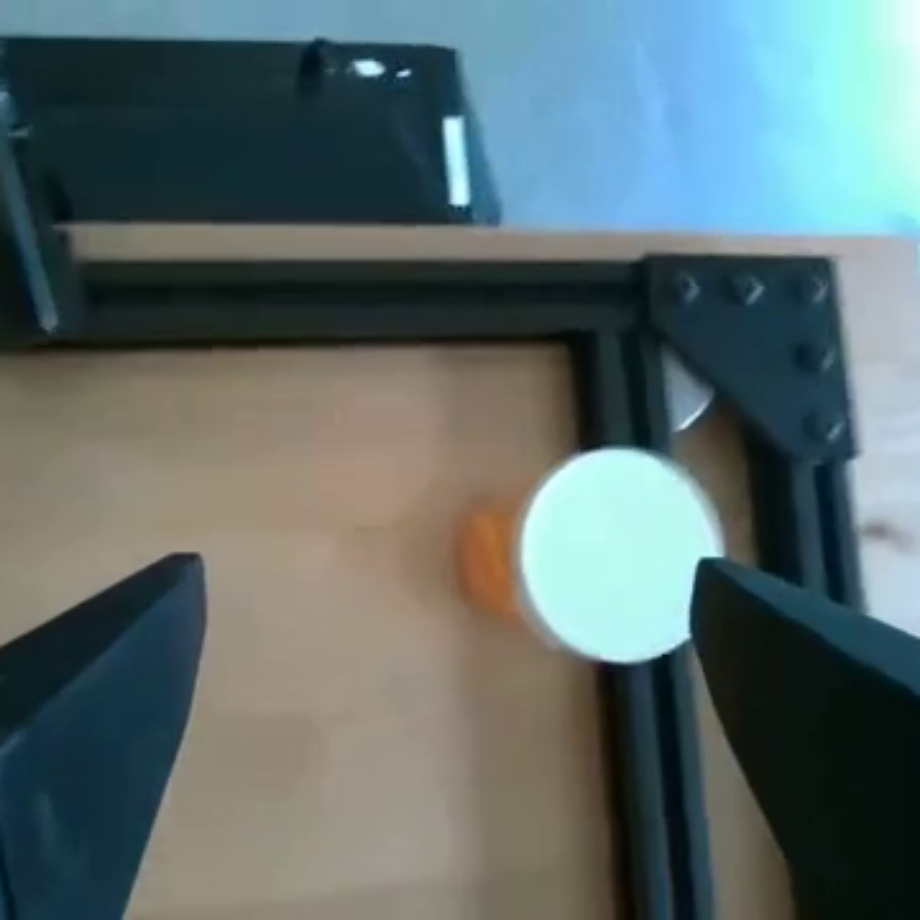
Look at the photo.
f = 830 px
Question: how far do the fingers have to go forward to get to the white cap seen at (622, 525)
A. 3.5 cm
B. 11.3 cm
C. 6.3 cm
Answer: C

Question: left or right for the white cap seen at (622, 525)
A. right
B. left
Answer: A

